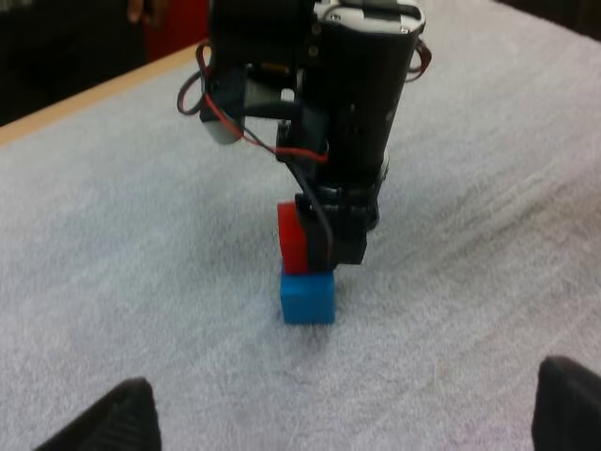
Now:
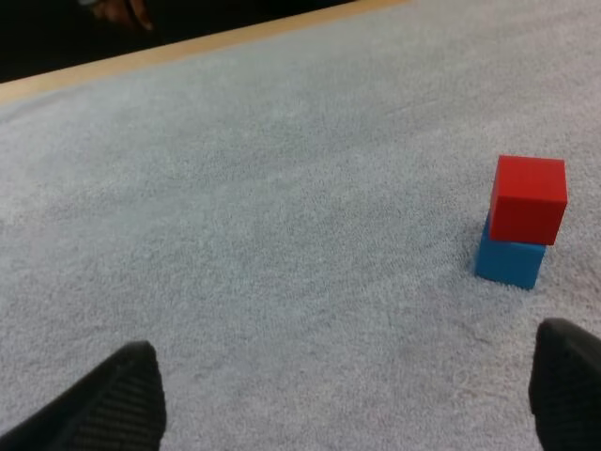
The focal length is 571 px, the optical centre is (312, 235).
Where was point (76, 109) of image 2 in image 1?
out of view
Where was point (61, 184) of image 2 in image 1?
out of view
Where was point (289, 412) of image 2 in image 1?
out of view
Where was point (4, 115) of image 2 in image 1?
out of view
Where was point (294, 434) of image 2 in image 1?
out of view
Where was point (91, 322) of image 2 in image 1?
out of view
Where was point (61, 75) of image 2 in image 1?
out of view
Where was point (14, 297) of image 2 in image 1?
out of view
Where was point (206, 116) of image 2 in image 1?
out of view
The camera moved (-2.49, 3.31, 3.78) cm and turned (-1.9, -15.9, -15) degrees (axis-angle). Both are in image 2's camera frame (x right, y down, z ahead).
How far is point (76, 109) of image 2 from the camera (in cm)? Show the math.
Same point in image 1: out of view, so can't triangulate
Depth ≈ 59.3 cm
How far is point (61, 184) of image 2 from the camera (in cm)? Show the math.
Same point in image 1: out of view, so can't triangulate
Depth ≈ 50.0 cm
